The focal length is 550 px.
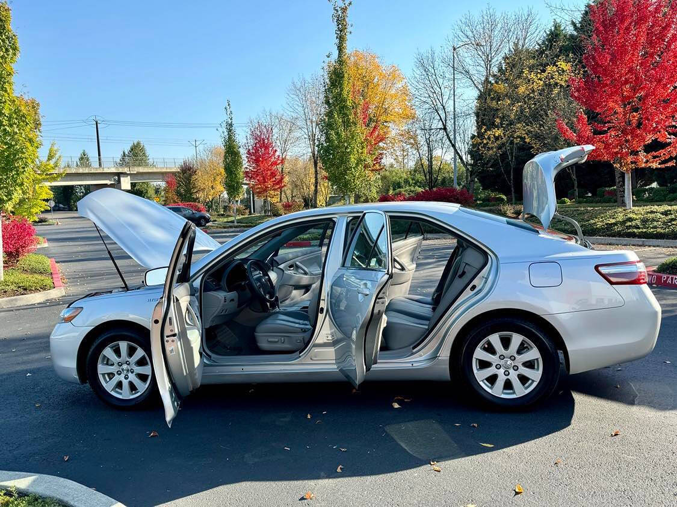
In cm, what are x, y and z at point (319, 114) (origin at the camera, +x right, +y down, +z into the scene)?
(-127, -947, 3709)

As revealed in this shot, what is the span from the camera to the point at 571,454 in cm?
350

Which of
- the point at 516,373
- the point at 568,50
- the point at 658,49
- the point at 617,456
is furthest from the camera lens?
the point at 568,50

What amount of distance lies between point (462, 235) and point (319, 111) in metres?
34.5

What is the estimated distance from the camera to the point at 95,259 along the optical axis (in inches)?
736

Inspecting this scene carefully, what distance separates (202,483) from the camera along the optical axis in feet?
11.0

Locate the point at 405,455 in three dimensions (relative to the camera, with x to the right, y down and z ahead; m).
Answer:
(0.44, 1.33, 3.60)

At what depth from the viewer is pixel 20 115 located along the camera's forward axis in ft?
38.8

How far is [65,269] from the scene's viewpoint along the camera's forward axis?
15.9 metres

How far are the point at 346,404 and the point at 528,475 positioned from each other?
1657mm

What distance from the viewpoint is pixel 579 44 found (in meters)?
28.2

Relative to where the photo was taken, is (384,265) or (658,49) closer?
(384,265)

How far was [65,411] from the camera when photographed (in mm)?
4652

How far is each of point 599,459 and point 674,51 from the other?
16.8m

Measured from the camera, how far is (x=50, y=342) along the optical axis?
460cm

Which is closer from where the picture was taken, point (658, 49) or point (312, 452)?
point (312, 452)

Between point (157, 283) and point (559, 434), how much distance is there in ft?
11.2

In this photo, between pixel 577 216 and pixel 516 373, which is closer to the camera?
pixel 516 373

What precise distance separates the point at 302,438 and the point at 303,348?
69 centimetres

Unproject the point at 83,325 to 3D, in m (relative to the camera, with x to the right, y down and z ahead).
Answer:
(-2.11, 0.59, 4.51)

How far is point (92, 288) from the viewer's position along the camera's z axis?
1208 centimetres

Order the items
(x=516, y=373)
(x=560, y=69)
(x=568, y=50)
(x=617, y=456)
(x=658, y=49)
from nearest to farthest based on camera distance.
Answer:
1. (x=617, y=456)
2. (x=516, y=373)
3. (x=658, y=49)
4. (x=560, y=69)
5. (x=568, y=50)

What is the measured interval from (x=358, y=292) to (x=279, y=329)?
1059 millimetres
